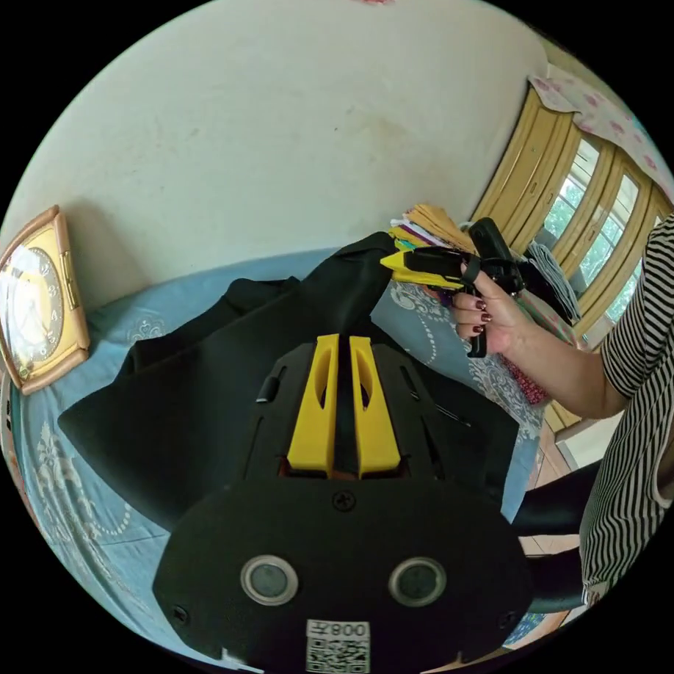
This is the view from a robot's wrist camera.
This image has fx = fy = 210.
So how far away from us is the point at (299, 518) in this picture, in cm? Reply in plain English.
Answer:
Somewhere near 4.1cm.
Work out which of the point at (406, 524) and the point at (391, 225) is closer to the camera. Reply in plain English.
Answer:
The point at (406, 524) is the nearer one.
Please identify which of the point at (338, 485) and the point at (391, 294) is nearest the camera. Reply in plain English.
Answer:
The closer one is the point at (338, 485).
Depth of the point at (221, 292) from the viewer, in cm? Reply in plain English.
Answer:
Roughly 58.4cm from the viewpoint.
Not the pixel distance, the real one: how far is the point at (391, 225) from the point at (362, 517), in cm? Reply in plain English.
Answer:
Straight line: 103.4cm.
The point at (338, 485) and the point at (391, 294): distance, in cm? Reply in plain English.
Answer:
Straight line: 70.9cm.
